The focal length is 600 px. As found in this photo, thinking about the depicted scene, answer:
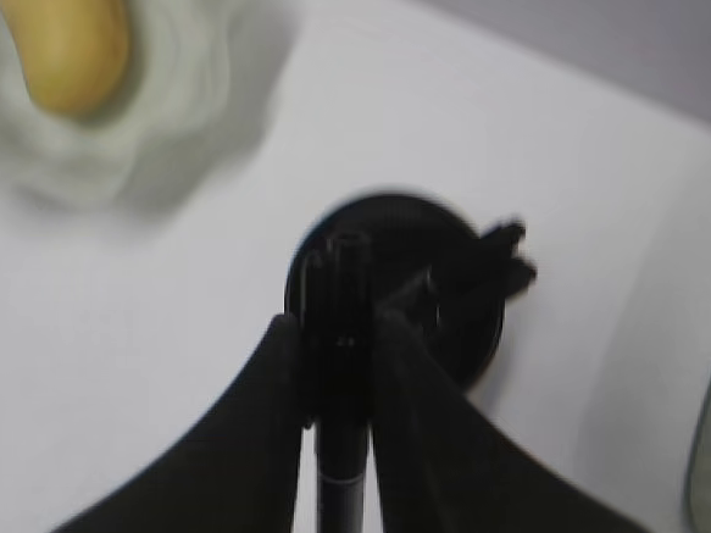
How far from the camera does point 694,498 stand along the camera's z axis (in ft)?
0.945

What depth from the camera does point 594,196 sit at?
0.329m

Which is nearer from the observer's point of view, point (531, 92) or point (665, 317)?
point (665, 317)

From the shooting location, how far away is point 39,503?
1.024 feet

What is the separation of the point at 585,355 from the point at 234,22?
0.279 meters

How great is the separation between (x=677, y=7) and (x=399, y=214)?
0.536ft

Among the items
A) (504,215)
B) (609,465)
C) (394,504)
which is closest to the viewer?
(394,504)

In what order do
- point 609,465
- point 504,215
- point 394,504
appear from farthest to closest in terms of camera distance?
point 504,215 > point 609,465 > point 394,504

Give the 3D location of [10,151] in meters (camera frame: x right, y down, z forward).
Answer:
(-0.196, -0.065, 0.337)

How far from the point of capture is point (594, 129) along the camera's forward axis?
0.335 metres

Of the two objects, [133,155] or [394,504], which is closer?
[394,504]

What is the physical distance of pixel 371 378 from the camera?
117 millimetres

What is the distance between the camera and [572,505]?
6.3 cm

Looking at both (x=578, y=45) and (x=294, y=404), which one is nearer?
(x=294, y=404)

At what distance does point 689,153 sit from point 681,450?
0.156 meters

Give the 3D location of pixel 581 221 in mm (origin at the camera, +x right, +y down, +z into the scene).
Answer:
(123, -25, 328)

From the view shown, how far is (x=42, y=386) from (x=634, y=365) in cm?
31.1

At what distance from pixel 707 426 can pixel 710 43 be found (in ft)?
0.586

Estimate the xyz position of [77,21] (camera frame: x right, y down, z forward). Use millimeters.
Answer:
(-149, -132, 316)

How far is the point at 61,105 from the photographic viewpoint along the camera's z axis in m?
0.325

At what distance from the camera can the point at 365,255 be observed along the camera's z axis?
0.370 ft

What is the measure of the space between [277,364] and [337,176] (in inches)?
9.98

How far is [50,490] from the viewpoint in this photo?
313 mm
